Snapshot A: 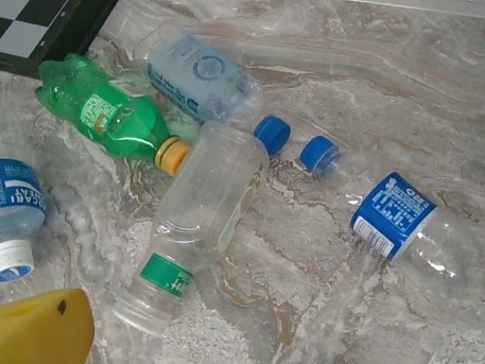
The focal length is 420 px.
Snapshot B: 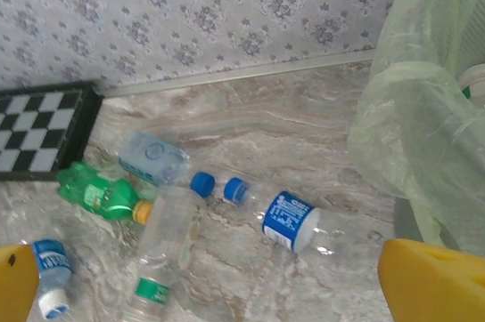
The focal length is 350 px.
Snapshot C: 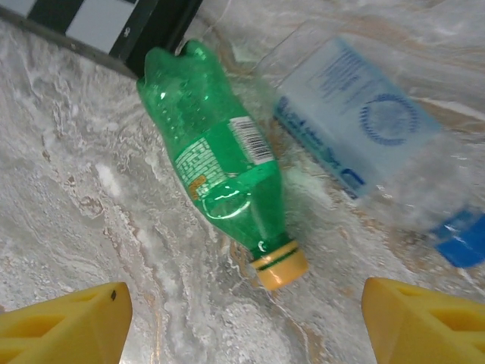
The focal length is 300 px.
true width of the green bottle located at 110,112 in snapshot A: 53mm.
